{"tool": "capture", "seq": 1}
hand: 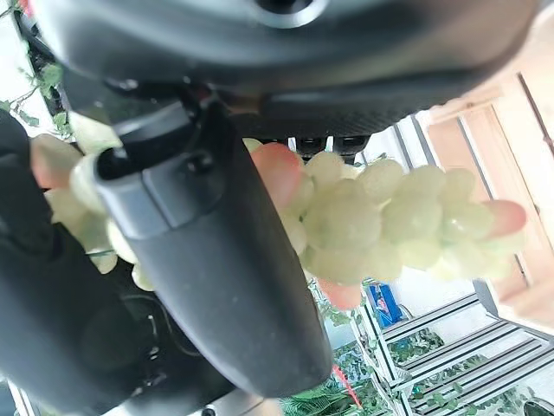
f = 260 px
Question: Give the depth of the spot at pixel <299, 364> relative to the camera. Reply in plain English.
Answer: Close to 7.0 cm.

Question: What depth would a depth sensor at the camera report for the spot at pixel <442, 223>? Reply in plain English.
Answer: About 10.2 cm.

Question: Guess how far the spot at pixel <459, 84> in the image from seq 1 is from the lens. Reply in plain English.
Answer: Maybe 5.3 cm.

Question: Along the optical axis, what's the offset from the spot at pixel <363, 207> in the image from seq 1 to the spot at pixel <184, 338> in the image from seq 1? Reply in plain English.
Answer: Roughly 2.4 cm farther from the camera.

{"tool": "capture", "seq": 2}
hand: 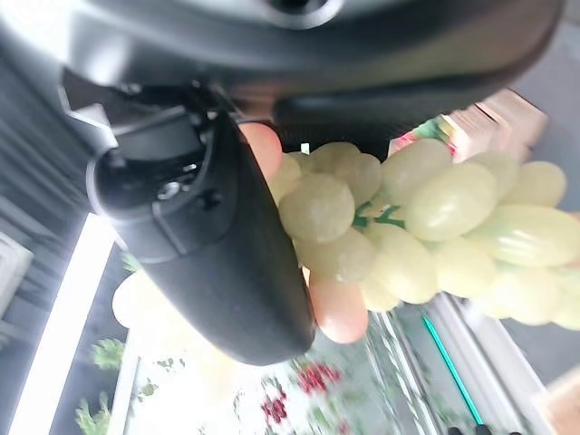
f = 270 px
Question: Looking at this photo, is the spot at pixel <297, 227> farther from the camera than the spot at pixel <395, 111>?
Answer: yep

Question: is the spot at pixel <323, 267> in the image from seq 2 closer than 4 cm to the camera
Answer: nope

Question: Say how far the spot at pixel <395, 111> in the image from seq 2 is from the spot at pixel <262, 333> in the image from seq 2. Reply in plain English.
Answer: Close to 6.5 cm.

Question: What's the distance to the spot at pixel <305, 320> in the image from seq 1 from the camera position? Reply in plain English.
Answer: It's 7.0 cm away.

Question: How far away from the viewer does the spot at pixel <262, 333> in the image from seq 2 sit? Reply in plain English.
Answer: About 7.6 cm.

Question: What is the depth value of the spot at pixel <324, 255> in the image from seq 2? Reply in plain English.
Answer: I'd say 8.5 cm.

